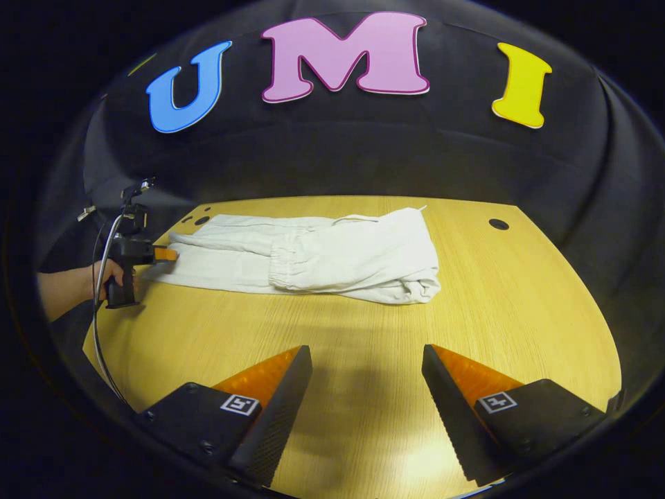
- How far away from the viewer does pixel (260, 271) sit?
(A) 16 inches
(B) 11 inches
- A
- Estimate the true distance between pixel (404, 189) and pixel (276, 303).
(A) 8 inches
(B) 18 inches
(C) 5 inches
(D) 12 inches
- B
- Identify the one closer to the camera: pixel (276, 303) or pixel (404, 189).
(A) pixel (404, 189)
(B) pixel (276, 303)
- B
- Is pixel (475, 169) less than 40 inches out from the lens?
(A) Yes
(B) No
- A
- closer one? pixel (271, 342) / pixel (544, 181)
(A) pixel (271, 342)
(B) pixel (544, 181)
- A
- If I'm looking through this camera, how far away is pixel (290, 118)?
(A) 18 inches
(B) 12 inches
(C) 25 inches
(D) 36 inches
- A
